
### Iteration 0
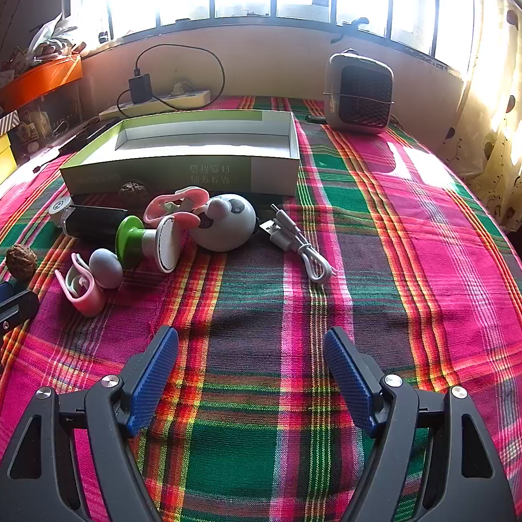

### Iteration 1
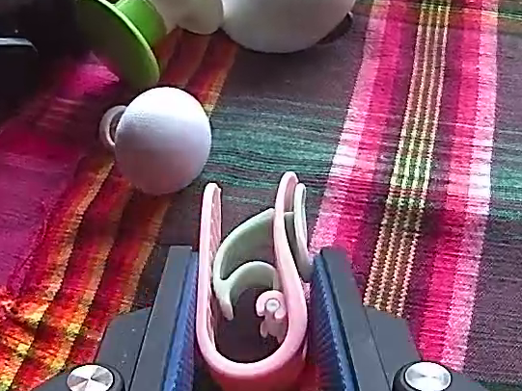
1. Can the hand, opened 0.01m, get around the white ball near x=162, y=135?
no
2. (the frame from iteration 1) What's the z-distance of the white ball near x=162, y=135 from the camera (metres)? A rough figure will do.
0.14m or so.
